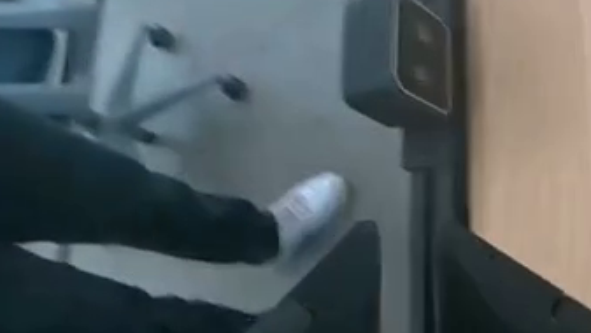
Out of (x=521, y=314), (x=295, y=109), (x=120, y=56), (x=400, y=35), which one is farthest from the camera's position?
(x=120, y=56)

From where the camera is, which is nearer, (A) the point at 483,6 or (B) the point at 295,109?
(A) the point at 483,6

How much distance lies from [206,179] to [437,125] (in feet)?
3.433

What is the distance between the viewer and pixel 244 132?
121.0 centimetres

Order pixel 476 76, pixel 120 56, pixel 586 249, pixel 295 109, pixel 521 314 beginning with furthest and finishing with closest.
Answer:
pixel 120 56 > pixel 295 109 > pixel 476 76 > pixel 586 249 > pixel 521 314

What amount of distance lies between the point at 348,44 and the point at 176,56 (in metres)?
1.237

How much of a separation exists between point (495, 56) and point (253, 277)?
909mm

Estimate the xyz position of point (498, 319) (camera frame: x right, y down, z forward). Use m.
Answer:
(0.028, 0.021, 0.075)

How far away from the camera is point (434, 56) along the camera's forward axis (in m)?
0.234

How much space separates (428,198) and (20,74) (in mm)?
1484

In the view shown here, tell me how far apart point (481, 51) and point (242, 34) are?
107.4cm

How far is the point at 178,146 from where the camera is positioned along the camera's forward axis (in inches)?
52.34

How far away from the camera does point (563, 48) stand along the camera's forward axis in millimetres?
220

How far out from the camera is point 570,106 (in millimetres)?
213

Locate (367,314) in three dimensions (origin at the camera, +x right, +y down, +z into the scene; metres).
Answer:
(0.009, 0.018, 0.070)

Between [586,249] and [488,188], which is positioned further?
[488,188]

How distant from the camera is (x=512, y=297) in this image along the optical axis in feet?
0.237

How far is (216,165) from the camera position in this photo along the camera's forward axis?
1.246 metres

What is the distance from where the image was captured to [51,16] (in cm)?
153.8

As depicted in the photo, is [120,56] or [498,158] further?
[120,56]

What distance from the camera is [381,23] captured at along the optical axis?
21.8 centimetres

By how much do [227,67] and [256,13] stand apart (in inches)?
5.43

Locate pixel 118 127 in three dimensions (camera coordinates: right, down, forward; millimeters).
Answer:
(-406, -93, 1367)
